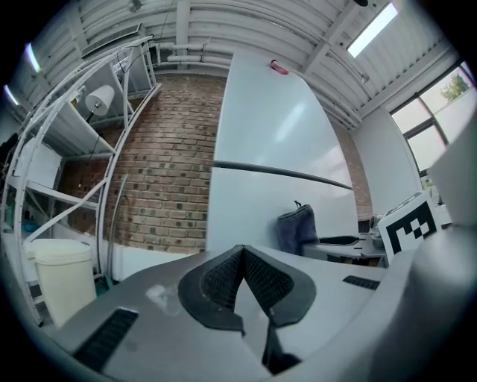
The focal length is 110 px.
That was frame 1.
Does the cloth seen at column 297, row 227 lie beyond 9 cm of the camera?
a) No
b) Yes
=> b
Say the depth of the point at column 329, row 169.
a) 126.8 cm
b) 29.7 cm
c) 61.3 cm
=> b
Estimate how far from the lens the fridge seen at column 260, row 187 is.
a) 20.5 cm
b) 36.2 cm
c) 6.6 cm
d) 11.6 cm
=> a
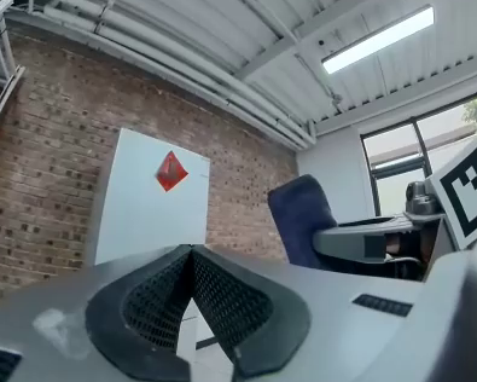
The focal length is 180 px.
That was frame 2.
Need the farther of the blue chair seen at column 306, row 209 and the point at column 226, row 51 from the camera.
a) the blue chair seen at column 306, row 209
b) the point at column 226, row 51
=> b
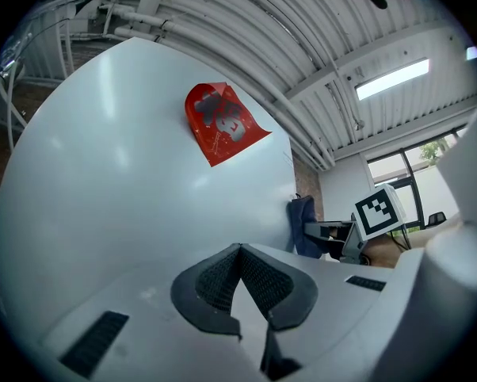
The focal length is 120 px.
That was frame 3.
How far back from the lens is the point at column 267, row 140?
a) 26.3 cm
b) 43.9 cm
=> a
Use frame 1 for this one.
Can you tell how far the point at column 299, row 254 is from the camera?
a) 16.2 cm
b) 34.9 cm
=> a
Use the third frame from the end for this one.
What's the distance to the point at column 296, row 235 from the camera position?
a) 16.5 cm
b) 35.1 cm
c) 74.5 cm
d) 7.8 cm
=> a
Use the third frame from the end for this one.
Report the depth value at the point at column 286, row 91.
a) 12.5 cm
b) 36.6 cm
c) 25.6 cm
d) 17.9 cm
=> b
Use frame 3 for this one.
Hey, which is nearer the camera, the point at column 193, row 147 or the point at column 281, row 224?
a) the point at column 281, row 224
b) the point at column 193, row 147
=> b
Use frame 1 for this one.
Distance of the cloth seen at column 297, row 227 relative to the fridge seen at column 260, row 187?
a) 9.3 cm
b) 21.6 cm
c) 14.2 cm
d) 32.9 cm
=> a
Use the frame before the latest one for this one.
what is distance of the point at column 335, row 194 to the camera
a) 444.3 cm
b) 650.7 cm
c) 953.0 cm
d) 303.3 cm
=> d
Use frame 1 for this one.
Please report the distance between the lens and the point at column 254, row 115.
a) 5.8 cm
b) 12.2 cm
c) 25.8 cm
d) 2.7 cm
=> c
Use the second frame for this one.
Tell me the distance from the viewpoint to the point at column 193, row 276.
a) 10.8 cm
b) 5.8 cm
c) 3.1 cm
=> a
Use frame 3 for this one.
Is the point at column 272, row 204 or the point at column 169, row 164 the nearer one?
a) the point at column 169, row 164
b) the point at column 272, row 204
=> a
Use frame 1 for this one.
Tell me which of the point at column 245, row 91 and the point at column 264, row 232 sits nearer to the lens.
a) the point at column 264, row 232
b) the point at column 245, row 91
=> a
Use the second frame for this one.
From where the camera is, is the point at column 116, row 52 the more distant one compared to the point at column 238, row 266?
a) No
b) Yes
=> b
